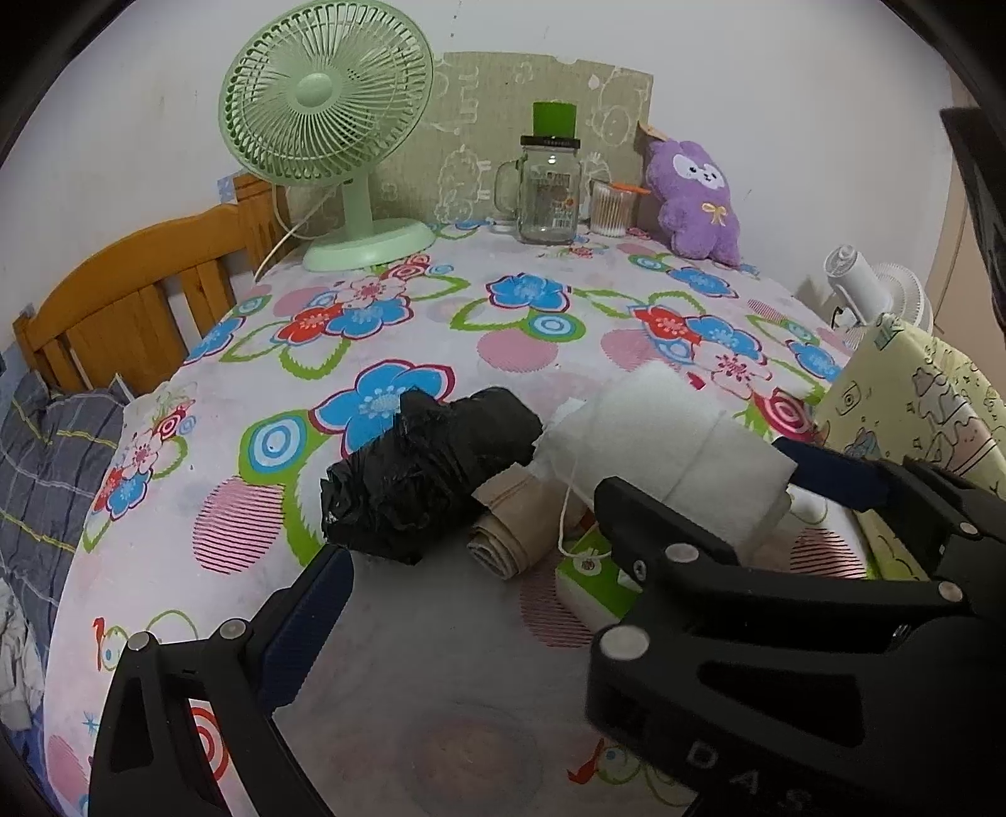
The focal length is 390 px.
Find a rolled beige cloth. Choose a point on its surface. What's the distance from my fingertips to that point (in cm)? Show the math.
Where the fingertips would meet: pixel (506, 539), depth ≈ 13.1 cm
Rolled beige cloth: pixel (510, 535), depth ≈ 13.7 cm
Forward = object depth - fingertip depth = 13.7 - 13.1 = 0.6 cm
Right of the fingertips ≈ 0.1 cm
Down from the fingertips ≈ 0.0 cm
Straight-line distance = sqrt(forward^2 + right^2 + down^2) = sqrt(0.6^2 + 0.1^2 + 0.0^2) = 0.6 cm
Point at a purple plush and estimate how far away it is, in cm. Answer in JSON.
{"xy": [692, 202], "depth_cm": 41.2}
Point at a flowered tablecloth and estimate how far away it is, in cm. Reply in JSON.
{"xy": [516, 315], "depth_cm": 28.9}
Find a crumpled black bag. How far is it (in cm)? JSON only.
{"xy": [422, 478], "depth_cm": 13.6}
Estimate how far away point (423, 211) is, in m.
0.506
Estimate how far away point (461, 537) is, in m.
0.153
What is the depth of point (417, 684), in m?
0.110
